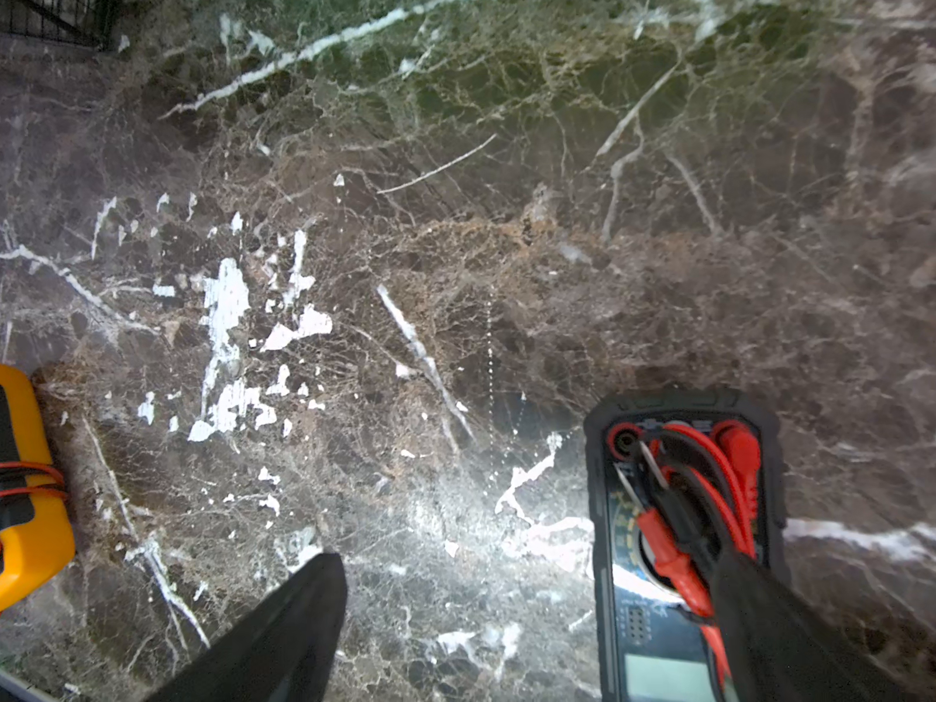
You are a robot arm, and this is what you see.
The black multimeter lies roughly 8.2 centimetres from the fingertips.
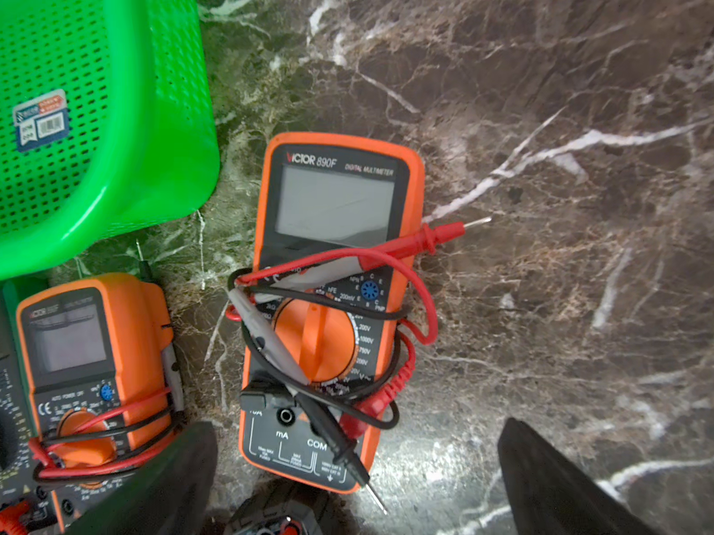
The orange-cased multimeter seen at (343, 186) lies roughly 10.2 centimetres from the fingertips.
